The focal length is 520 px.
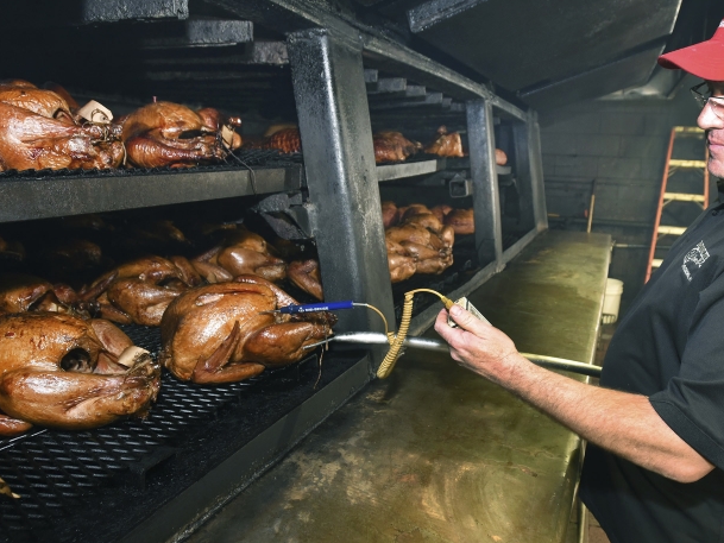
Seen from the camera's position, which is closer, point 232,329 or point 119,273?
point 232,329

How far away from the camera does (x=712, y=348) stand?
1179 mm

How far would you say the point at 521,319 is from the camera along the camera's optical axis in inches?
131

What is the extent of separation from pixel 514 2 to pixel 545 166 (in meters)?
7.80

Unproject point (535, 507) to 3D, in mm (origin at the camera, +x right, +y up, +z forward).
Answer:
(557, -757, 1555)

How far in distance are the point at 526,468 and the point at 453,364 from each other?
36.1 inches

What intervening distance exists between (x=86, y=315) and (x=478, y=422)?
1.83 meters

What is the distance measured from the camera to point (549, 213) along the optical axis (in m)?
9.88

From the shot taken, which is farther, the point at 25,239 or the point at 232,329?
the point at 25,239

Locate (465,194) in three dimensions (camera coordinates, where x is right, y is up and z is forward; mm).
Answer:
(879, 631, 4288)

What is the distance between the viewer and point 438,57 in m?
3.57

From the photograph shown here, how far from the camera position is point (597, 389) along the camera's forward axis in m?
1.44

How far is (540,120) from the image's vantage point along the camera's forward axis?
892 cm

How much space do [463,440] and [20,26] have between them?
2.17 metres

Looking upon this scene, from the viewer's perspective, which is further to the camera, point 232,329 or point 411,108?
point 411,108

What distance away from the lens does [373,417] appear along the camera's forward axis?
216 cm

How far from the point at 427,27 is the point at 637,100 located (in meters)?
7.70

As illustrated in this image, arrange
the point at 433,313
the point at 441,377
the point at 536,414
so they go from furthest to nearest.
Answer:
1. the point at 433,313
2. the point at 441,377
3. the point at 536,414

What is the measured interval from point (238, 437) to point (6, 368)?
2.44 feet

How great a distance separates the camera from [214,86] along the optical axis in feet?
11.2

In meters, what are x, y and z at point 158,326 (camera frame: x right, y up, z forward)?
(-0.96, -0.28, 2.74)

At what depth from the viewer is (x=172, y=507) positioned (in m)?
1.51

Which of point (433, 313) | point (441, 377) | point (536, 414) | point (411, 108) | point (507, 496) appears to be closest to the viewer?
point (507, 496)
